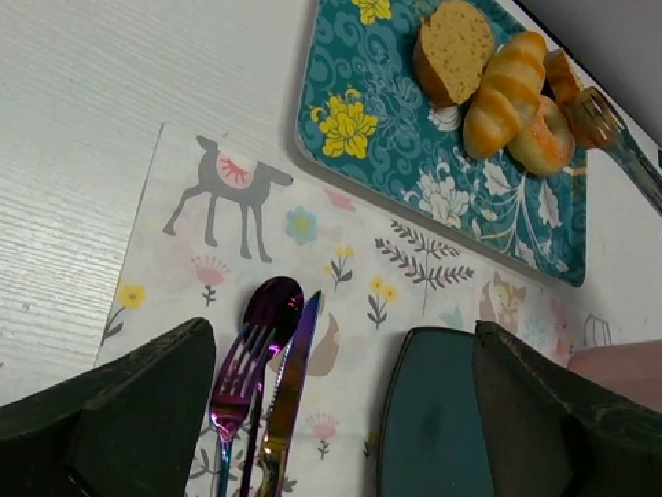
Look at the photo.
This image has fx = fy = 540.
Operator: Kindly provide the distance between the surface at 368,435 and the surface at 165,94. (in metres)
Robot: 0.265 m.
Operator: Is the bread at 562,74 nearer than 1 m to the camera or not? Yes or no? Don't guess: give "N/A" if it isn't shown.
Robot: Yes.
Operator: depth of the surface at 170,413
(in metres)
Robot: 0.117 m.
